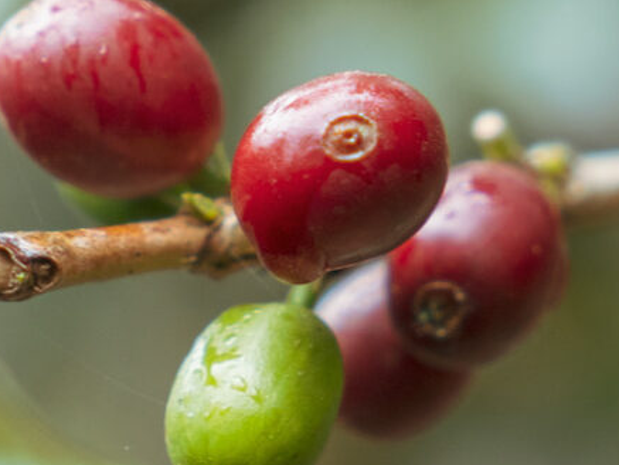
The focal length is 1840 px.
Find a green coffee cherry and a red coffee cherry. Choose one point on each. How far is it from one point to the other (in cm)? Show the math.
Green coffee cherry: at (254, 403), depth ≈ 11.1 cm
Red coffee cherry: at (105, 91), depth ≈ 12.1 cm
Offset in the image plane ≈ 2.2 cm
Depth offset = 12.1 - 11.1 = 1.0 cm
Straight-line distance = √(offset in the image plane² + depth offset²) = √(2.2² + 1.0²) = 2.4 cm
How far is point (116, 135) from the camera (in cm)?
12.2
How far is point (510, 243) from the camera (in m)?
0.121
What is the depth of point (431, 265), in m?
0.121
